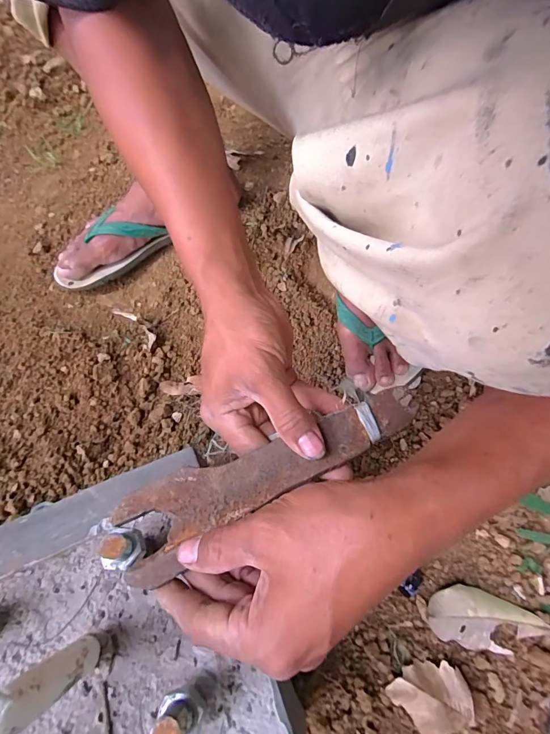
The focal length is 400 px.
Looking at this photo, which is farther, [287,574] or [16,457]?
[16,457]

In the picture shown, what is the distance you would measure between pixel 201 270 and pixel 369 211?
148 millimetres

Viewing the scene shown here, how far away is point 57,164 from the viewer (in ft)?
2.064

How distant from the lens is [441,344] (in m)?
0.156

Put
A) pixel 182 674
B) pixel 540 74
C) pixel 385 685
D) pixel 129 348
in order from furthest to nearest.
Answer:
pixel 129 348, pixel 385 685, pixel 182 674, pixel 540 74

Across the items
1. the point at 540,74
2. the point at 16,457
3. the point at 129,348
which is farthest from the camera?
the point at 129,348

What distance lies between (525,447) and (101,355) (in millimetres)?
433

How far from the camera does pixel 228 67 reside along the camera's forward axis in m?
0.400

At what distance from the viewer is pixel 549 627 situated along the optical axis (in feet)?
1.201

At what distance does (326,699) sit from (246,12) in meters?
0.448

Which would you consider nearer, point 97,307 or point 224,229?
point 224,229

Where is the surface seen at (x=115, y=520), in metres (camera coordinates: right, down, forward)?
(-0.098, 0.094, 0.244)

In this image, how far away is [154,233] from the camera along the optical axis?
501 mm

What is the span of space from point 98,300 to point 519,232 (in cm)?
50.6

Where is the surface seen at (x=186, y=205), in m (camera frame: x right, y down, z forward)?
(-0.063, -0.116, 0.285)

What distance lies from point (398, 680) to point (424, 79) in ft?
1.391

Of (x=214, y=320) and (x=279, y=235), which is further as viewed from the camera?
(x=279, y=235)

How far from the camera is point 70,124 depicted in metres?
0.666

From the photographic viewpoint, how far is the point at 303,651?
0.173m

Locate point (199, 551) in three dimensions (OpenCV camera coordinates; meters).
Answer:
(-0.041, 0.101, 0.216)

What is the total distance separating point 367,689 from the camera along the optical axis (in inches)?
13.26

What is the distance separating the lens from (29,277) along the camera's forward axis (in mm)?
538

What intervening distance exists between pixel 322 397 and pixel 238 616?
15.2 centimetres
